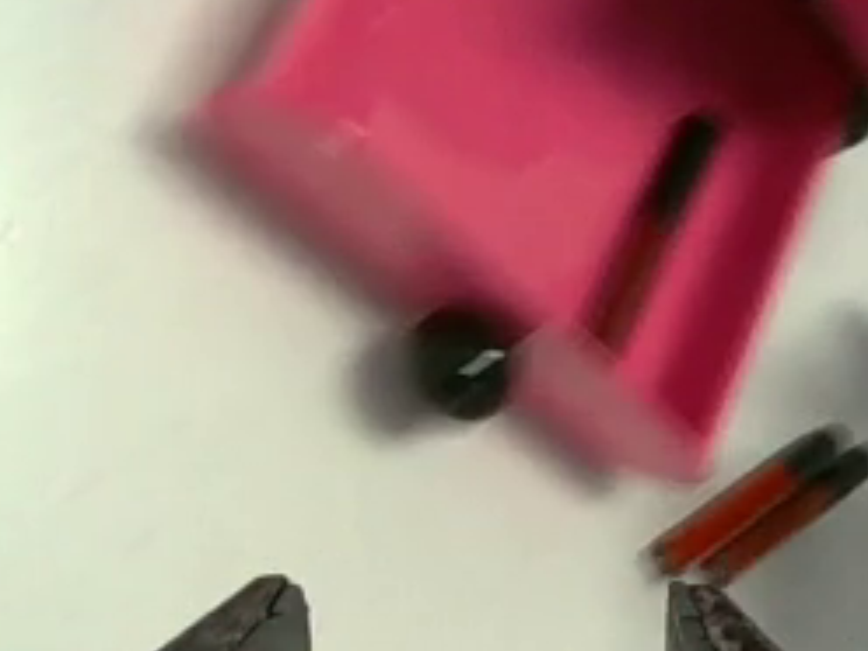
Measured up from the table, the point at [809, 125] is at 3.8 cm.
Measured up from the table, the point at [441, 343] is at 2.8 cm.
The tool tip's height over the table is 16.8 cm.
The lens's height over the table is 27.6 cm.
